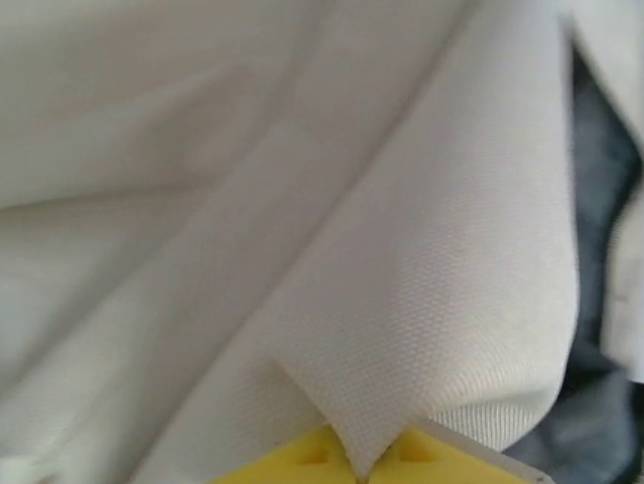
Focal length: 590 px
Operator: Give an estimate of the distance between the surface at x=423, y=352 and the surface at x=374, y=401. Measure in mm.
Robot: 11 millimetres
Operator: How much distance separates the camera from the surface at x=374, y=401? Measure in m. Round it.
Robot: 0.08 metres
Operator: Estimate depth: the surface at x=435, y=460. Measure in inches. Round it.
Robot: 3 inches
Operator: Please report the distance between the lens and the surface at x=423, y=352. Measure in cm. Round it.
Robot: 9 centimetres
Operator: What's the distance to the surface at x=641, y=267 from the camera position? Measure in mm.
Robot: 314 millimetres
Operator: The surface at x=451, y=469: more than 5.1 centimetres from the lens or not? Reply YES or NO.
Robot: YES
